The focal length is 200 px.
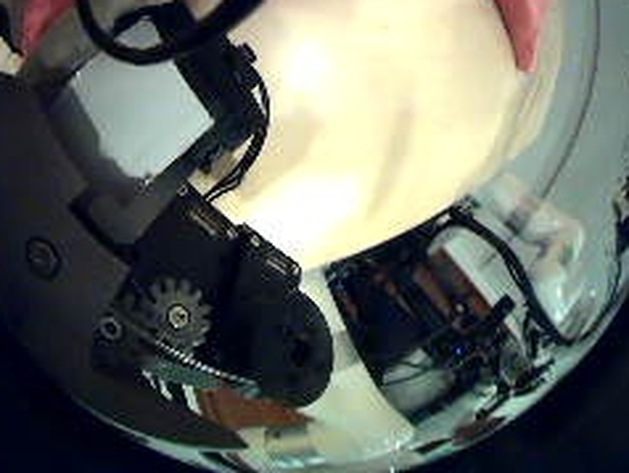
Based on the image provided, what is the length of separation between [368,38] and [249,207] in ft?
0.403

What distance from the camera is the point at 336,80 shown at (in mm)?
75

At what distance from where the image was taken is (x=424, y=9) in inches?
1.96

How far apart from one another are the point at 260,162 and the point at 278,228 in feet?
0.217

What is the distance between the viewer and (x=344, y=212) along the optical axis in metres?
0.173

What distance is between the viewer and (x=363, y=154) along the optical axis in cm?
12.5

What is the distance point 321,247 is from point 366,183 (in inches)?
3.23

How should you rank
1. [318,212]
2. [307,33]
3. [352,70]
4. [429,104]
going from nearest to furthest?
[307,33] < [352,70] < [429,104] < [318,212]

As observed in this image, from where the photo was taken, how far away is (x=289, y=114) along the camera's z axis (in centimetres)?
8.4

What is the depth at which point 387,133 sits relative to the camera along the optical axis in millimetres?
116

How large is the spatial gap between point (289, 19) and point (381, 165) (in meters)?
0.118

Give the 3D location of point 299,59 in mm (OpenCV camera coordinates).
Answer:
(-6, -72, 61)

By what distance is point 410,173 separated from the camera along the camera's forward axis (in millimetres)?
166

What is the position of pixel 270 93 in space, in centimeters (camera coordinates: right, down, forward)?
(-2.0, -6.1, 7.2)

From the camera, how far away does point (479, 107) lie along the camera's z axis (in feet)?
0.448

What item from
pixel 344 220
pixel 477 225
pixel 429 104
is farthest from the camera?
pixel 477 225

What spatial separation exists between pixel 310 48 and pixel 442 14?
0.094 meters

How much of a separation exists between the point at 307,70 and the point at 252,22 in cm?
3.3

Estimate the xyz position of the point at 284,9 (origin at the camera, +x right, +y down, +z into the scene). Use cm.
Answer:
(-1.2, -8.2, 4.0)

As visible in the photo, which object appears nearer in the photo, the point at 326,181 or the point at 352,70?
the point at 352,70

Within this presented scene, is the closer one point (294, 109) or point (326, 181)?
point (294, 109)

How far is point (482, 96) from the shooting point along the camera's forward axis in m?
0.126

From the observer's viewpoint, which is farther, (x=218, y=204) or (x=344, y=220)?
(x=344, y=220)
